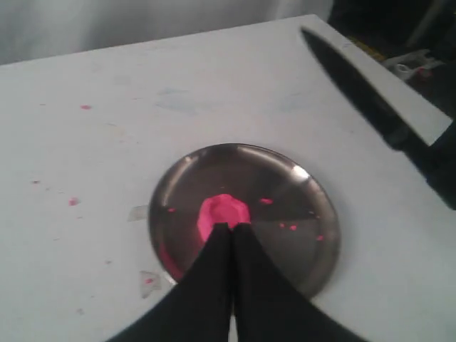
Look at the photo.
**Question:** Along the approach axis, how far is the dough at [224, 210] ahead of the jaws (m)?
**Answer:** 0.292 m.

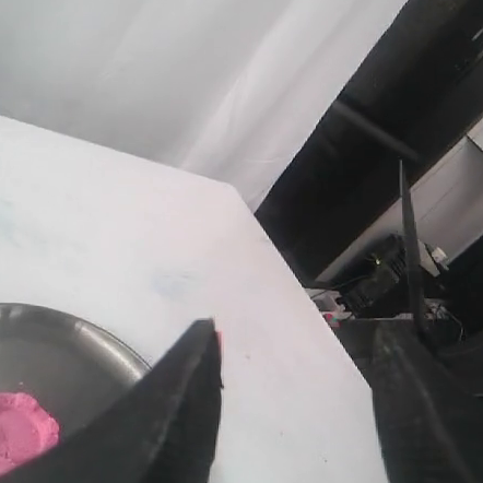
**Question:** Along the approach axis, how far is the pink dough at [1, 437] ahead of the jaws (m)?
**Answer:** 0.179 m.

